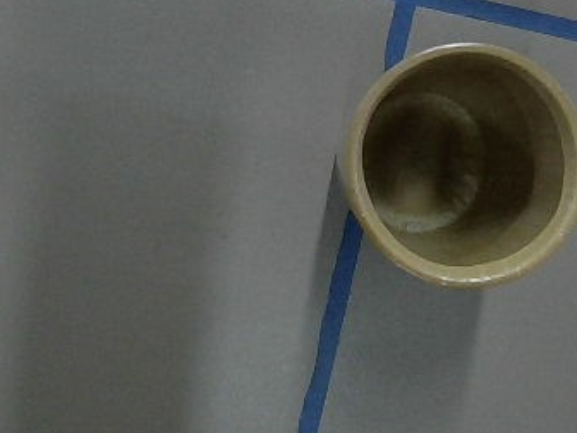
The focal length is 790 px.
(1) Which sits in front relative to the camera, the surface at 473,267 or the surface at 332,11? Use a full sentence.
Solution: Of the surface at 473,267 and the surface at 332,11, nearest the camera position is the surface at 473,267.
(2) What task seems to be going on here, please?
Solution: The camera is looking down at a round, open container on a taped surface, but the exact task isn't clear from this photo.
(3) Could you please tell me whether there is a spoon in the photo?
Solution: No, there is no spoon in view.
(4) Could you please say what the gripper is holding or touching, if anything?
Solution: No gripper can be seen in the photo, so nothing is visibly being held or touched by one.
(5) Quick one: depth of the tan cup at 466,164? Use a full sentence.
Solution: From where the picture was taken, the tan cup at 466,164 is about 38.2 centimeters away.
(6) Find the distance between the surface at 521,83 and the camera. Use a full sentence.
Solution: In camera coordinates, the surface at 521,83 has a depth of 31.3 centimeters.
